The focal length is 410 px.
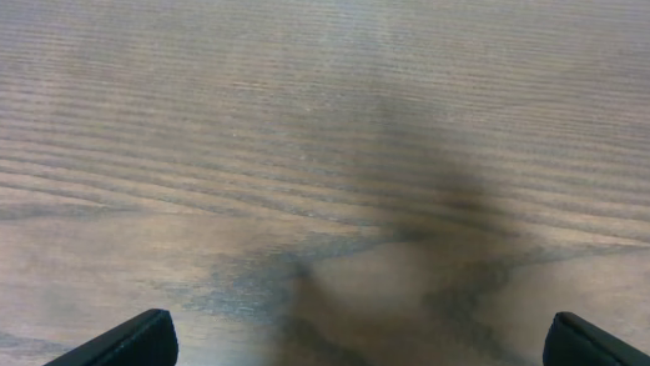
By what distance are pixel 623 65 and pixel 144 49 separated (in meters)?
0.29

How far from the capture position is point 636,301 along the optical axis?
17.1cm

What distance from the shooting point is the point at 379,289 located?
182 mm

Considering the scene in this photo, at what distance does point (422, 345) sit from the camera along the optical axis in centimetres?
17.0

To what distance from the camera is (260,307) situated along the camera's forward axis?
182mm

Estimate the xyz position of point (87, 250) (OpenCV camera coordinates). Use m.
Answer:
(-0.112, 0.032, 0.199)

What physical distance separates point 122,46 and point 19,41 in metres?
0.06

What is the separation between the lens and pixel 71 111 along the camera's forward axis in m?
0.23

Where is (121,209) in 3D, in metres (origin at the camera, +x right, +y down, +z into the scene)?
(-0.100, 0.013, 0.207)

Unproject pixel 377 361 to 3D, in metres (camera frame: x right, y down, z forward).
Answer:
(0.022, 0.076, 0.169)

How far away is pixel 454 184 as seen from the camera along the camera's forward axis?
0.662ft

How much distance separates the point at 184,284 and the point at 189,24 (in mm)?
162

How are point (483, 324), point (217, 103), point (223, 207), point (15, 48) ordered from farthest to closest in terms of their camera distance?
1. point (15, 48)
2. point (217, 103)
3. point (223, 207)
4. point (483, 324)

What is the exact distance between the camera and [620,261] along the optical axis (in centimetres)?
17.9

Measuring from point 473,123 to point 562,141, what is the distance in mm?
48

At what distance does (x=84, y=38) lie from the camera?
0.26 meters

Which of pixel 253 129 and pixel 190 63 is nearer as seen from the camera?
pixel 253 129

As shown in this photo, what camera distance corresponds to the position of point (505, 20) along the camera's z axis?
0.25m

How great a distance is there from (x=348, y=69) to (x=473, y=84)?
73 mm

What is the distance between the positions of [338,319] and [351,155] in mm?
82

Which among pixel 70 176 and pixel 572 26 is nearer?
pixel 70 176

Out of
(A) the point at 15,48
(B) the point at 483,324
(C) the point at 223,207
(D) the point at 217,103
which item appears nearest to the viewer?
(B) the point at 483,324

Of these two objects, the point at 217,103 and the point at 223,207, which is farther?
the point at 217,103
